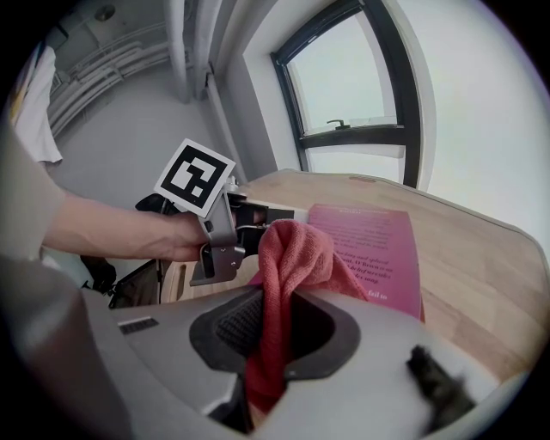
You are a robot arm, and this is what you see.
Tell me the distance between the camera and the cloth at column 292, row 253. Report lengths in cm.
9.7
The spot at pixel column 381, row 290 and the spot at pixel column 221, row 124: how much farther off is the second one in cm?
114.8
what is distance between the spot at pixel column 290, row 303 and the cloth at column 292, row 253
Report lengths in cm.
3.8
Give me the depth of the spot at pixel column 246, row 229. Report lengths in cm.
16.1
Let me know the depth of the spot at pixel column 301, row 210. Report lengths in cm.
17.9
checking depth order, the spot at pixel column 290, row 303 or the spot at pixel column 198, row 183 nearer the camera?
spot at pixel column 290, row 303
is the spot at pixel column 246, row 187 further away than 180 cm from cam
no
